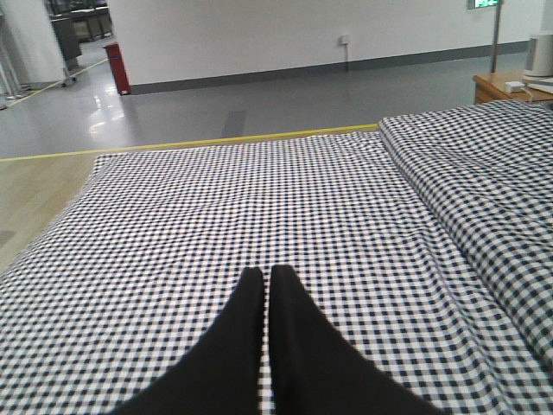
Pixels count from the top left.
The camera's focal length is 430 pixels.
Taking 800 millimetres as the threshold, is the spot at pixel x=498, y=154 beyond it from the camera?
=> yes
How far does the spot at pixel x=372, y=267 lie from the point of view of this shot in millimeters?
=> approx. 835 millimetres
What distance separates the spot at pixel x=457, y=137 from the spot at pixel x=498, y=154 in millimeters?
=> approx. 158 millimetres
